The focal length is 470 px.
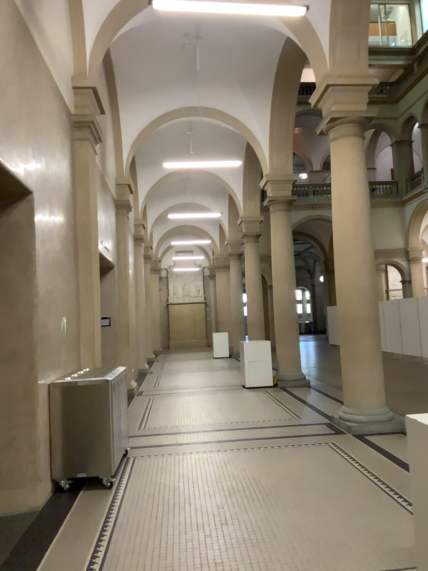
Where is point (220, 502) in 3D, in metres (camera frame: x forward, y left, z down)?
(3.87, -0.05, 1.78)

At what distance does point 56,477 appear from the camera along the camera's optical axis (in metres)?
4.33

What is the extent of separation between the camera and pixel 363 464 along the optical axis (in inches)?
182

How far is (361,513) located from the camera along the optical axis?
3541 mm

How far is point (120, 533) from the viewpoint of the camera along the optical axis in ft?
11.3

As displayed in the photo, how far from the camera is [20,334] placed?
4066 mm

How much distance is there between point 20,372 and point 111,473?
1.34 metres

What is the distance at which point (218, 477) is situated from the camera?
4.42 metres

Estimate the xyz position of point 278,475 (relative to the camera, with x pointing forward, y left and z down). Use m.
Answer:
(4.42, -0.59, 1.78)

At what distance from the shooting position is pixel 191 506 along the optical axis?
12.5 feet

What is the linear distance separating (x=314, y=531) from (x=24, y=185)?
3.52 m

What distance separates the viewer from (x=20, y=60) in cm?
386

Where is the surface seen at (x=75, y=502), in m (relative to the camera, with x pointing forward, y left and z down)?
(4.03, 1.18, 1.85)

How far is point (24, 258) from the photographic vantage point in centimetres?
413

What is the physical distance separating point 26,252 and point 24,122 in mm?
1080
